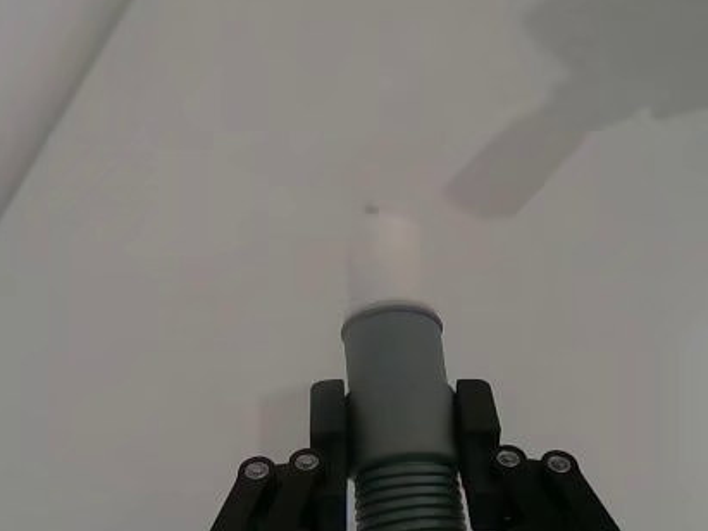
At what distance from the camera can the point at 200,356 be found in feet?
0.82

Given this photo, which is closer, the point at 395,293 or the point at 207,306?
the point at 395,293

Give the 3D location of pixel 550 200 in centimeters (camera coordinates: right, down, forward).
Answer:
(7.8, -2.6, 27.1)

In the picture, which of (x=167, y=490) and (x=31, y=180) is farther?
(x=31, y=180)

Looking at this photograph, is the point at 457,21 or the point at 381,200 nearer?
the point at 381,200

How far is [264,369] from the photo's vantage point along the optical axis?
244mm

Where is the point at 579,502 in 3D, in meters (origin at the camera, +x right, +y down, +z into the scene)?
(0.044, 0.046, 0.126)

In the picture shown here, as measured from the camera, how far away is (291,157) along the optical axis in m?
0.30

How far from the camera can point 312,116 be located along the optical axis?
0.32 meters

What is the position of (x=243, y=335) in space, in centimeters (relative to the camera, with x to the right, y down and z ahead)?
(-4.1, 2.6, 25.3)

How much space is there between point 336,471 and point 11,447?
0.497ft

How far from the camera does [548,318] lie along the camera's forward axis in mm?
242

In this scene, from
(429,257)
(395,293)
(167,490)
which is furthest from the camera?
(429,257)

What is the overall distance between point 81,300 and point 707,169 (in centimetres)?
25.4

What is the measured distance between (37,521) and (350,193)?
0.549ft

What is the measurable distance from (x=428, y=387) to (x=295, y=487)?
3.8 cm

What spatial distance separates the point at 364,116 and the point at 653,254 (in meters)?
0.14

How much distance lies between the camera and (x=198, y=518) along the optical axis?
0.21 m

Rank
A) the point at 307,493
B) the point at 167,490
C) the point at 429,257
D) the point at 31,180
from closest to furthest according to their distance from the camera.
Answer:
the point at 307,493 < the point at 167,490 < the point at 429,257 < the point at 31,180

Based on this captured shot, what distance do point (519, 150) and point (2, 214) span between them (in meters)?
0.22

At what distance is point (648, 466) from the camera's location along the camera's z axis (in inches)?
8.18

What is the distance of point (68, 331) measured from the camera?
10.31 inches

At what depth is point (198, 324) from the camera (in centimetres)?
25.7
